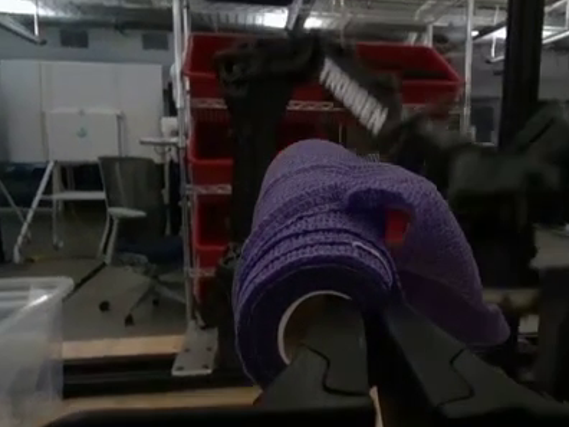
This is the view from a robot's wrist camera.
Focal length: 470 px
How far is pixel [164, 328] from me, looking through this camera? Report lengths in centimeters. Number only.
281
Need depth of pixel [244, 82] from the camera. Report lengths in centimeters. Number only.
51
how far between pixel [244, 82] and pixel [124, 52]
Report lengths in centimeters. Number only.
455
